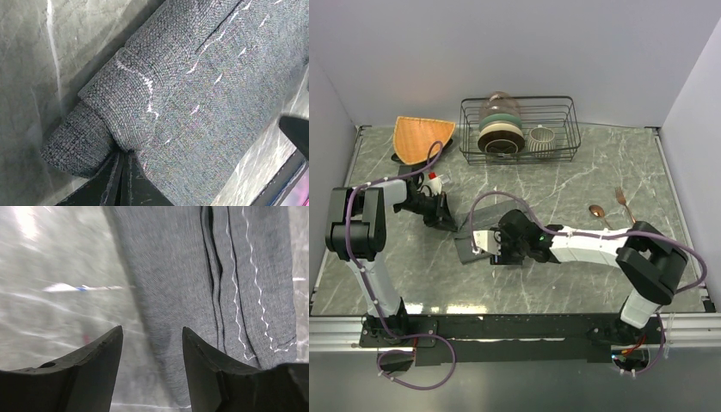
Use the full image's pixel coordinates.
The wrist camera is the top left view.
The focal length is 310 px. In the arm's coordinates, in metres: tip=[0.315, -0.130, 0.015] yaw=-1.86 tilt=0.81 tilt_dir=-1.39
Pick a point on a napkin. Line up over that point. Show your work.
Napkin: pixel (233, 63)
Going straight down, the gripper lands at: (113, 150)
Error right in the picture: about 0.094 m
Error up in the picture: about 0.023 m
Picture right, in the arm's axes = (cos(yaw), sin(yaw)) = (cos(-1.86), sin(-1.86)) = (-0.285, -0.958)
Picture up, in the arm's axes = (-sin(yaw), cos(yaw)) = (0.958, -0.285)
Move = error right * picture right + error up * picture up = 0.094 * (-0.285, -0.958) + 0.023 * (0.958, -0.285) = (-0.005, -0.097) m
Goal = tip + move = (0.315, -0.130) + (-0.005, -0.097) = (0.310, -0.227) m
Length of the move = sqrt((-0.005)^2 + (-0.097)^2) = 0.097 m
Lined up before the move (within 0.02 m)? 0.097 >= 0.02, so no
